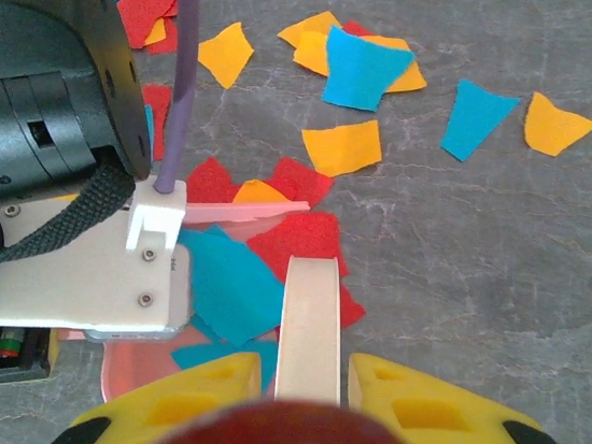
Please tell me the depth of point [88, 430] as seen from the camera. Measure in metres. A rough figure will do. 0.06
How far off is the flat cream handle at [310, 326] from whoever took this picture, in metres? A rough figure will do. 0.16
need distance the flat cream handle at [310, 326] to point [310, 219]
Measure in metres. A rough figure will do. 0.14
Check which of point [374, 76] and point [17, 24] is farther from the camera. point [374, 76]
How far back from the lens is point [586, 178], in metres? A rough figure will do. 0.30
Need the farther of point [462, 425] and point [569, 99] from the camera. point [569, 99]
